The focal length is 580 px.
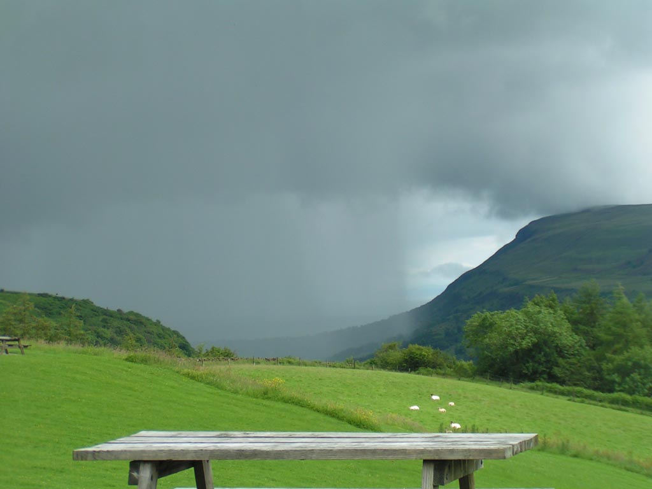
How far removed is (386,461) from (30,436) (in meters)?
10.7

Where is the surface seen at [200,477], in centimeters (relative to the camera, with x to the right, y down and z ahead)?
(-127, 237, 588)

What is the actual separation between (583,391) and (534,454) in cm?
5123

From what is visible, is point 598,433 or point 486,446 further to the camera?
point 598,433

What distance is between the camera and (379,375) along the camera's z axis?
69125 mm

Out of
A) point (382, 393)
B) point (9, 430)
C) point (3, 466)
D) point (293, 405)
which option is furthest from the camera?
point (382, 393)

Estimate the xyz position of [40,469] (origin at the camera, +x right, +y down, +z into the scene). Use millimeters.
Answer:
(-5798, 4570, 11758)

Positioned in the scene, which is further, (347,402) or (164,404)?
(347,402)

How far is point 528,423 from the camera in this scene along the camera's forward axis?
53156mm

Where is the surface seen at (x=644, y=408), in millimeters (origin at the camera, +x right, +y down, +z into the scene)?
(38420, 19767, 69812)

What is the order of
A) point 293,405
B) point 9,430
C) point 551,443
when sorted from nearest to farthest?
point 9,430 < point 293,405 < point 551,443

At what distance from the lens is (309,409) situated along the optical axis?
27688mm

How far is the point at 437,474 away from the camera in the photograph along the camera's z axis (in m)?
5.03

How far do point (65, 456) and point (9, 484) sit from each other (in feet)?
9.77

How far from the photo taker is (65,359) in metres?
26.7

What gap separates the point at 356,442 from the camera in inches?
193

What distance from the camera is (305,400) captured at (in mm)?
28859

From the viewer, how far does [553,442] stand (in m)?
35.8

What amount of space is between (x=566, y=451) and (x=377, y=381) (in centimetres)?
3197

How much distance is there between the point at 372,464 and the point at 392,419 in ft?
66.9

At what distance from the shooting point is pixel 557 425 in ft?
177

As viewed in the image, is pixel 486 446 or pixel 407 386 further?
pixel 407 386

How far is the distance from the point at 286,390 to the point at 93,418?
13.4 m
